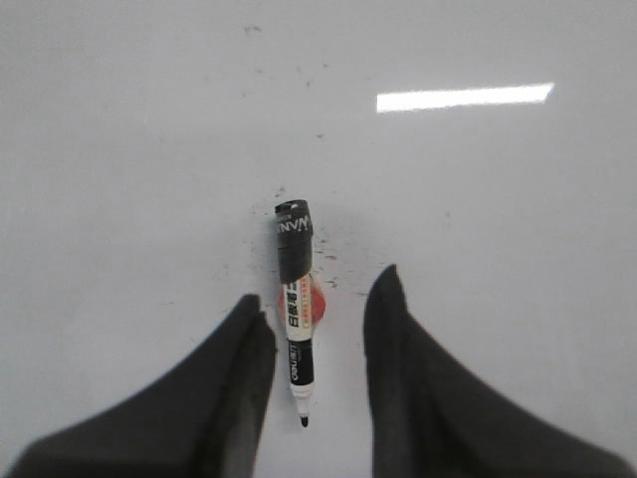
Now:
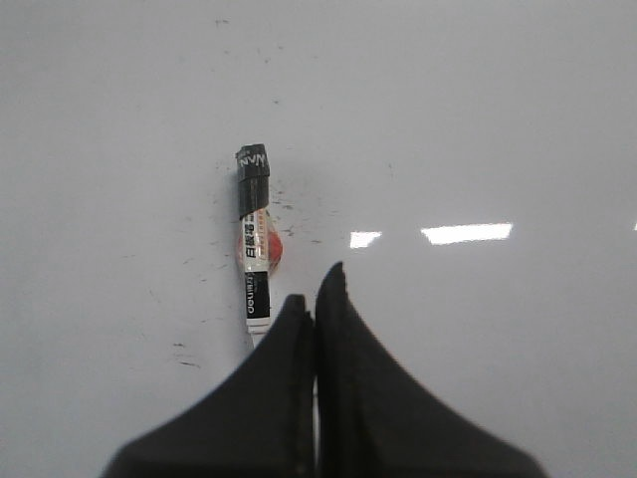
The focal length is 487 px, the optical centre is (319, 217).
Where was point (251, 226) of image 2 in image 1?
[294, 295]
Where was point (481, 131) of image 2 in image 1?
[563, 175]
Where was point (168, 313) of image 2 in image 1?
hidden
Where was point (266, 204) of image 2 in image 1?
[309, 269]
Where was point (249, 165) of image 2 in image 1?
[291, 232]
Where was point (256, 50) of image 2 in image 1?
[295, 69]
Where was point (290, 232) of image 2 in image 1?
[333, 283]
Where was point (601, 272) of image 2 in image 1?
out of view
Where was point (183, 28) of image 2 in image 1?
[205, 39]
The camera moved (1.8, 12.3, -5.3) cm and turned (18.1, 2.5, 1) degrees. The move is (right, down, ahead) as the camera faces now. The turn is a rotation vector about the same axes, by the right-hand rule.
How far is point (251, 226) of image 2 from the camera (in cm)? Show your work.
Same point in image 1: (294, 295)
Lens distortion: small
Corrected for the turn = (294, 295) rotated by (-18.1, -2.5, -1) degrees = (271, 469)
Disparity in y = 469 - 226 = 243 px
Pixels from centre = 469 - 217 = 252 px
Depth = (focal length * move down - pixels from centre * move ahead) / disparity = (487 * 12.3 - 252 * (-5.3)) / 243 = (5990.1 - (-1335.6)) / 243 = 7325.7 / 243 = 30.1 cm
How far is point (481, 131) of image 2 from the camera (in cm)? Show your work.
Same point in image 1: (563, 175)
Lens distortion: small
Corrected for the turn = (563, 175) rotated by (-18.1, -2.5, -1) degrees = (542, 326)
Disparity in y = 326 - 131 = 195 px
Pixels from centre = 326 - 217 = 109 px
Depth = (focal length * move down - pixels from centre * move ahead) / disparity = (487 * 12.3 - 109 * (-5.3)) / 195 = (5990.1 - (-577.7)) / 195 = 6567.8 / 195 = 33.7 cm
